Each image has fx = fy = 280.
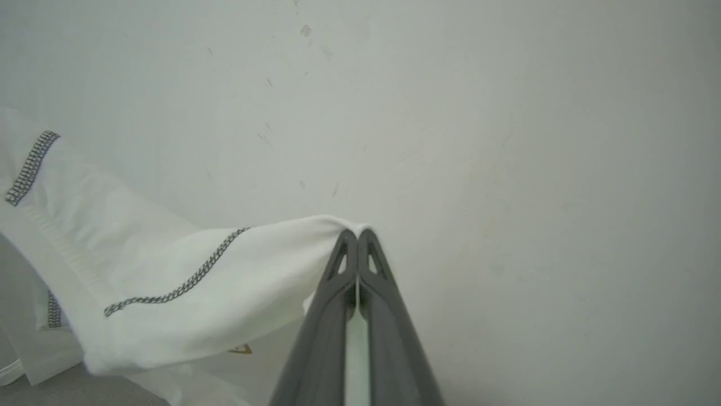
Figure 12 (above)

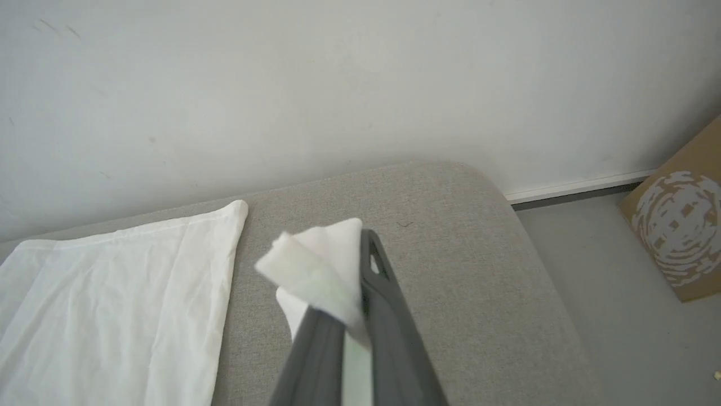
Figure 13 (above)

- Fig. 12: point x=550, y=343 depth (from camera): 46 cm.
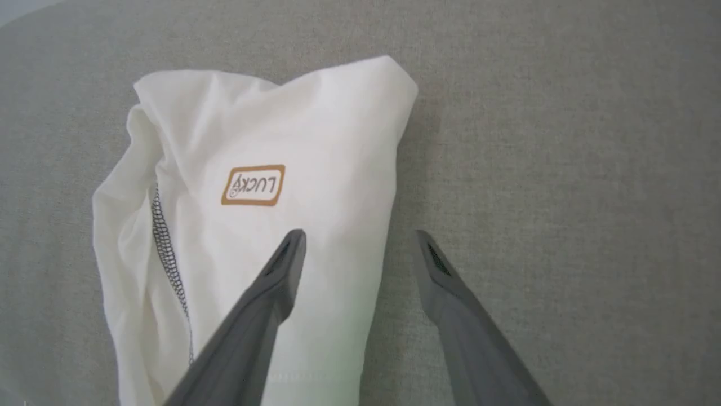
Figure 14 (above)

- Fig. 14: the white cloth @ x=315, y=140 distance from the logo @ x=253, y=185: 4 cm.
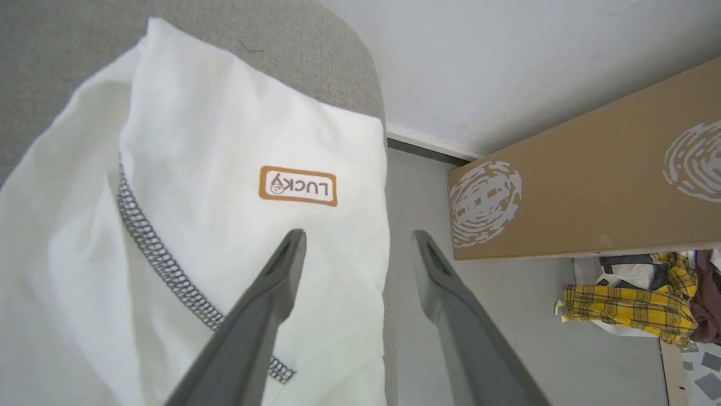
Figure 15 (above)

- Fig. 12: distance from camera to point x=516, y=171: 40 cm.
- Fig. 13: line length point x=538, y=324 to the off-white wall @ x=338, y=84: 34 cm.
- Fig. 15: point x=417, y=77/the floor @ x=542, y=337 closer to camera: Point x=417, y=77.
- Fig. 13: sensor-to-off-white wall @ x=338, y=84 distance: 36 cm.
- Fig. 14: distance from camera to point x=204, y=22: 24 cm.
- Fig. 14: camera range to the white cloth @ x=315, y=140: 14 cm.
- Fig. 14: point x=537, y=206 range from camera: 15 cm.
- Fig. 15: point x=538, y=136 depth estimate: 57 cm.
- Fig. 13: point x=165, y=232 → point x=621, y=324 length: 78 cm.
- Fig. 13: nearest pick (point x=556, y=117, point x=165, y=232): Point x=165, y=232.
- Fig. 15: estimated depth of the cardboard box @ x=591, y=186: 49 cm.
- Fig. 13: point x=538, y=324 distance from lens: 25 cm.
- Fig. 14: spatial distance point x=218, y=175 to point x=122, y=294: 10 cm.
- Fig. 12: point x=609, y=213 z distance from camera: 39 cm.
